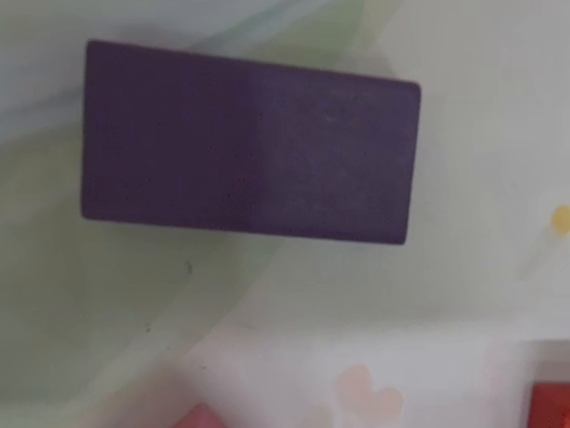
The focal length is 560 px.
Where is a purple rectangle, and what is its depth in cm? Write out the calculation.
Position in the image: (248, 141)
Opposite edges: (83, 129), (414, 162)
Span in pixels = √((414 − 83)² + (162 − 129)²) = 333 px
Actual span ≈ 6.0 cm
Depth = focal length × actual span / span in pixels = 560 × 6.0 / 333 = 10.1 cm
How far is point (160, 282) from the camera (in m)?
0.118
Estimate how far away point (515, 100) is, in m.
0.122
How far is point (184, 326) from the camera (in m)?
0.120
